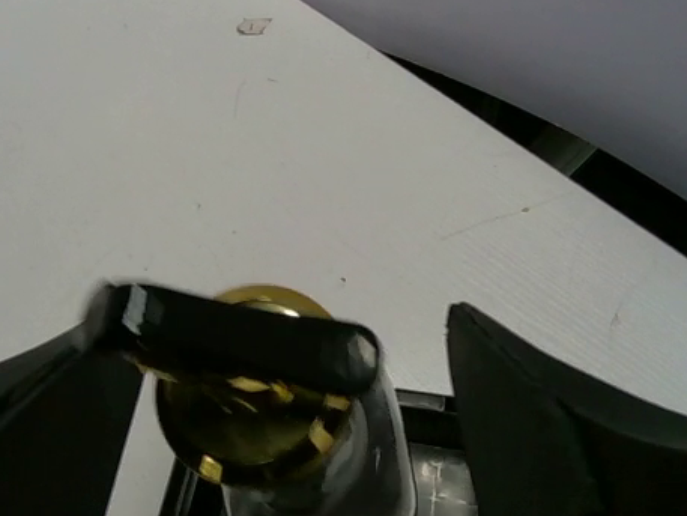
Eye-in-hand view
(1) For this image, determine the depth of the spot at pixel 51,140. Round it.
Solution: 48 cm from the camera.
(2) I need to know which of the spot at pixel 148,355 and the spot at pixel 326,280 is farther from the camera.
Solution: The spot at pixel 326,280 is deeper.
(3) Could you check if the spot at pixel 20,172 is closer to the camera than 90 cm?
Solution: yes
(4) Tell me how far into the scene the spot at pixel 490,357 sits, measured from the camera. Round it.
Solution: The depth is 11 cm.
